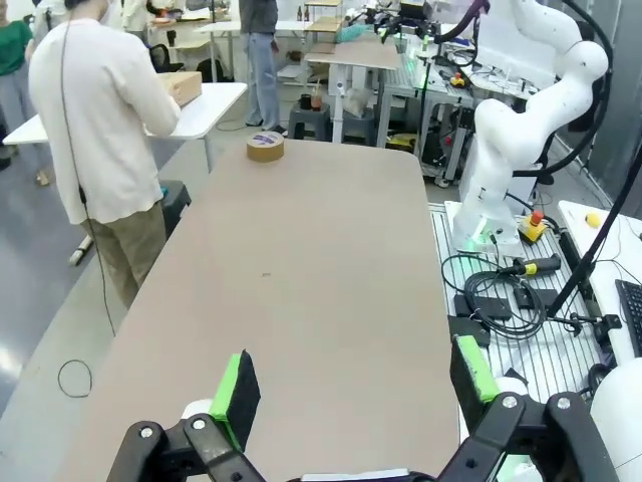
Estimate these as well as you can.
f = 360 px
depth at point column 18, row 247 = 77.1 in
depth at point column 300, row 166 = 40.0 in
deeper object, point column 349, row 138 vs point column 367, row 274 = point column 349, row 138
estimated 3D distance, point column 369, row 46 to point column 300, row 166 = 76.2 in
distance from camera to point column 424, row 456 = 18.1 in
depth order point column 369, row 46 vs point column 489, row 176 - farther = point column 369, row 46
